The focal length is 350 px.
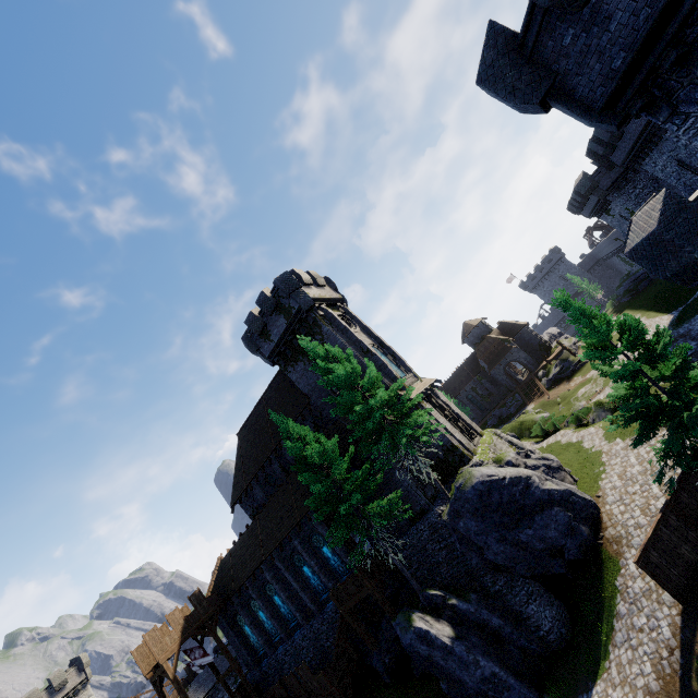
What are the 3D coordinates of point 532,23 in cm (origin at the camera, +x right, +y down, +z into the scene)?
(420, -743, 797)

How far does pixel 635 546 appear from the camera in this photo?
52.4 ft

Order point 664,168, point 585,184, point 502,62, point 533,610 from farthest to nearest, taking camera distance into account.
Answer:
point 585,184 > point 664,168 > point 533,610 > point 502,62

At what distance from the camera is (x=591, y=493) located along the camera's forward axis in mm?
19969

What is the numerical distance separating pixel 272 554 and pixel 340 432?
1257 centimetres

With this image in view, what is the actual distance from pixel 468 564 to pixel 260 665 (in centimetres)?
2484

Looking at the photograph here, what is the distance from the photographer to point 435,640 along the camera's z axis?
1738 cm

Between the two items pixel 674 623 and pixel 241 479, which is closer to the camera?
pixel 674 623

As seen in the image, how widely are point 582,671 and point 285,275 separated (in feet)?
93.2

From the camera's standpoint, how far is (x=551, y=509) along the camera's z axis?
17922 mm

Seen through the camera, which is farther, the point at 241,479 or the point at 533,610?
the point at 241,479

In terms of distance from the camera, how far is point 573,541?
1736cm

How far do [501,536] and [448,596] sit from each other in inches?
187

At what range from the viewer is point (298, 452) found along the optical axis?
21.6 meters

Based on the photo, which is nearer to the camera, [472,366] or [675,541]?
[675,541]

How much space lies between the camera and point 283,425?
878 inches

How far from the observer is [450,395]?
216ft

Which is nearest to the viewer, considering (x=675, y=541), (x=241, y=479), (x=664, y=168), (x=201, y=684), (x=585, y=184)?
(x=675, y=541)

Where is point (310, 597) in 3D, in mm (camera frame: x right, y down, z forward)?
(-3066, 19651, 27641)

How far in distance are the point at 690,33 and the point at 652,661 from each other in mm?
19028

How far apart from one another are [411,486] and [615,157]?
2990cm

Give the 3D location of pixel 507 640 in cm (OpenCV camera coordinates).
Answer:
(814, 1497, 1791)

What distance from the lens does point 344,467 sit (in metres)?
20.7
